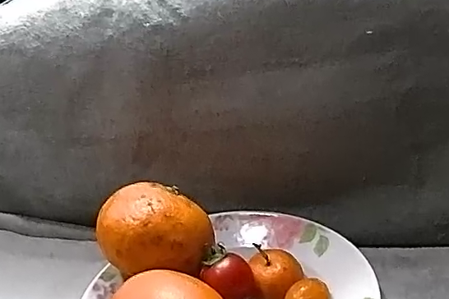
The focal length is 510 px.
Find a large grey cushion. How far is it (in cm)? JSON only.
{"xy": [424, 99], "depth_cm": 30.1}
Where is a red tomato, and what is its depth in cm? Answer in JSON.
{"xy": [228, 274], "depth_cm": 28.6}
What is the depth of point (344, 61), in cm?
29.9
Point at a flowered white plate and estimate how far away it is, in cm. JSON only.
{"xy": [328, 255], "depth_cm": 32.2}
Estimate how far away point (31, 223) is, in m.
0.43
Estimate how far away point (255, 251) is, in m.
0.35
